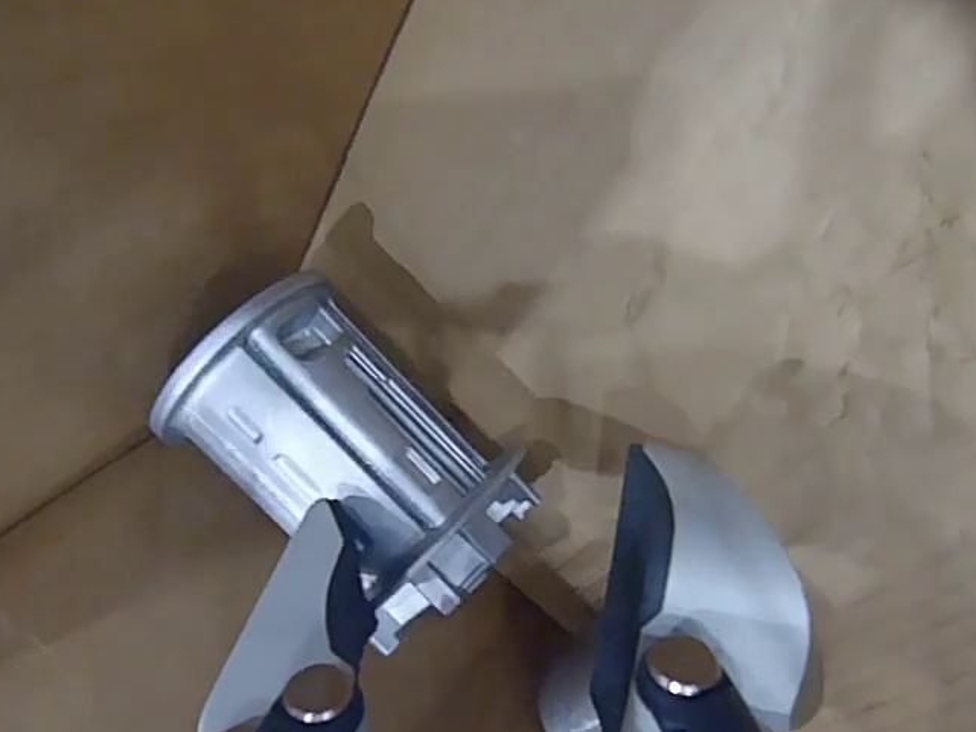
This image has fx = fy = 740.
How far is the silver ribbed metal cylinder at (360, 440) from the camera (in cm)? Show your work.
True span ≈ 3.6 cm
Edges: (279, 526), (413, 385)
Span in pixels = √((413 − 279)² + (526 − 385)²) = 195 px
Distance from the camera = focal length × true span ÷ span in pixels = 740 × 3.6 ÷ 195 = 13.7 cm
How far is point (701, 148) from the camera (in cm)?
11.6
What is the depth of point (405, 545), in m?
0.13
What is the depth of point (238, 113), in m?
0.11
